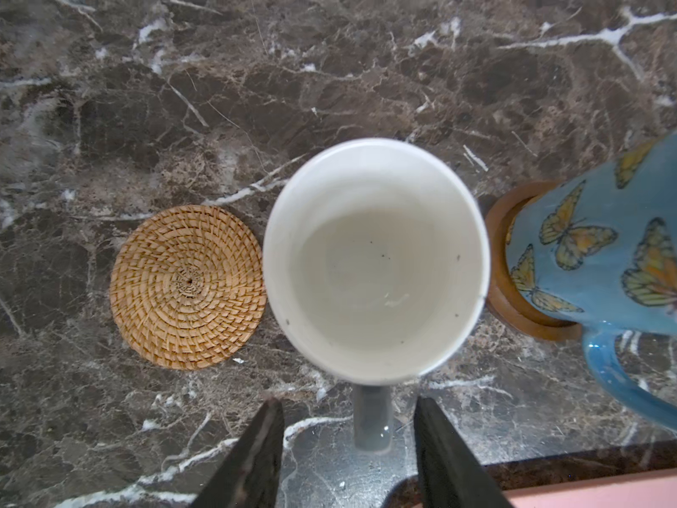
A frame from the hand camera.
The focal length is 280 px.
I need to know if the bare tan rattan coaster @ (187, 286) is closer than 40 cm to the camera.
a. No b. Yes
Answer:
b
Find the distance between the bare tan rattan coaster @ (187, 286) and the spot at pixel (469, 155).
a. 22.9 cm b. 12.1 cm
Answer:
a
What distance is the spot at pixel (190, 472) from the camera at?
a. 9.7 cm b. 19.4 cm
Answer:
b
What's the z-distance of the spot at pixel (496, 414) from the camera?
a. 4.0 cm b. 6.8 cm c. 11.6 cm d. 19.9 cm
Answer:
d
What is the Euclidean distance between the spot at pixel (120, 475) and the spot at pixel (496, 414)?
a. 38.8 cm b. 86.9 cm c. 25.9 cm d. 58.0 cm
Answer:
c
